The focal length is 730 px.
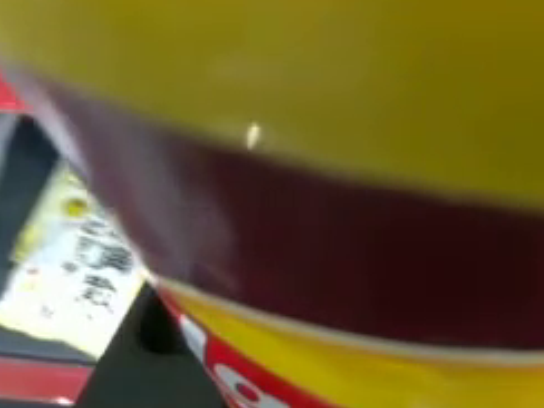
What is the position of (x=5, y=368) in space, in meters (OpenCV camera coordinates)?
(-0.249, 0.155, 0.727)

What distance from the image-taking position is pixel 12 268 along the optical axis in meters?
0.773

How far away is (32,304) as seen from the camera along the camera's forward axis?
731 millimetres

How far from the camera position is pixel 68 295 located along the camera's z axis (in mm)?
733

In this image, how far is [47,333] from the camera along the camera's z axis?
28.30 inches

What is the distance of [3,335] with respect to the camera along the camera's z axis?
0.733 meters

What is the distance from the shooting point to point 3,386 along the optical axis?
0.740m

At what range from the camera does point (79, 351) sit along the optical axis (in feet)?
2.352

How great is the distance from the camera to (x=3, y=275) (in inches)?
30.29
